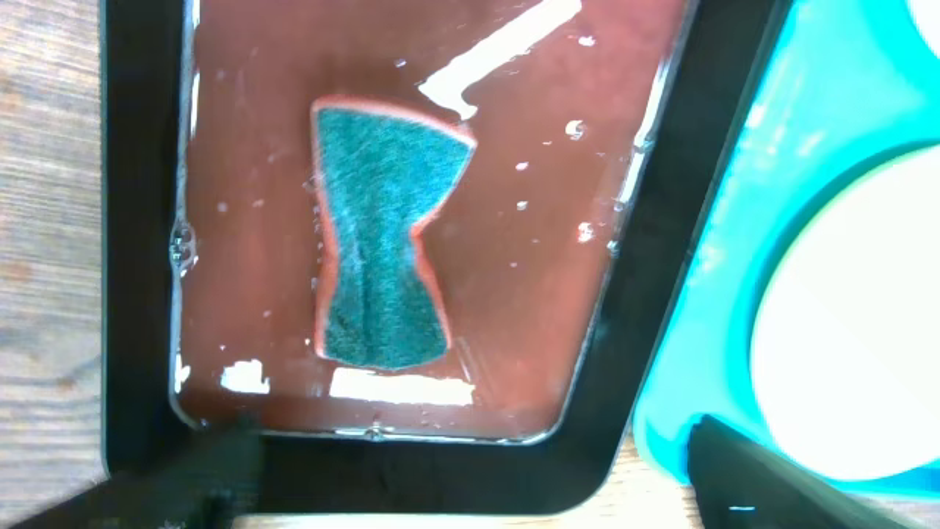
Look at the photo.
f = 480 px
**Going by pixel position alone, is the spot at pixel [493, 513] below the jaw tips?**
Yes.

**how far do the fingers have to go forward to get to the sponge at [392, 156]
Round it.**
Approx. 8 cm.

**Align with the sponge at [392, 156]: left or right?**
Left, no doubt.

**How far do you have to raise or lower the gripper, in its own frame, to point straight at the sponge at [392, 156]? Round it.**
Shift 4 cm up.

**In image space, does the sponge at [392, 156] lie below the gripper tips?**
No.

